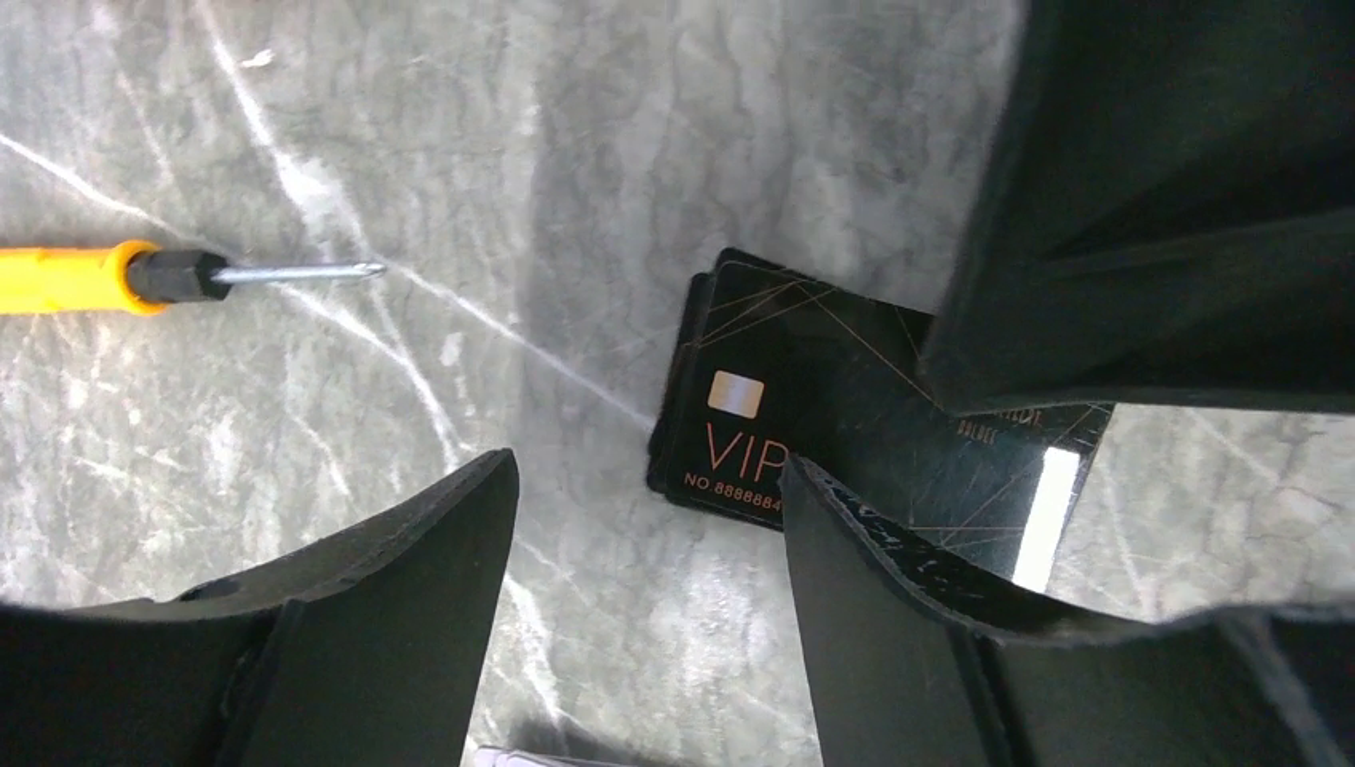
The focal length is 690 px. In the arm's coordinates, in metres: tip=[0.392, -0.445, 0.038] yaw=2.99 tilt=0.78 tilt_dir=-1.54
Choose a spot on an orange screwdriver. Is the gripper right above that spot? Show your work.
Orange screwdriver: pixel (133, 278)
Spot straight below the gripper: (659, 455)
Gap right in the picture ≈ -0.129 m
Gap up in the picture ≈ 0.040 m
Picture right, in the arm's axes = (cos(yaw), sin(yaw)) = (cos(2.99), sin(2.99)) = (-0.989, 0.151)
Picture up, in the arm's axes = (-sin(yaw), cos(yaw)) = (-0.151, -0.989)
Move = gap right · picture right + gap up · picture up = -0.129 · (-0.989, 0.151) + 0.040 · (-0.151, -0.989) = (0.122, -0.059) m
New position = tip + move = (0.392, -0.445) + (0.122, -0.059) = (0.514, -0.504) m
Distance to move = √(0.122² + (-0.059)²) = 0.136 m
Lined up (within 0.02 m)? 0.136 ≥ 0.02, so no
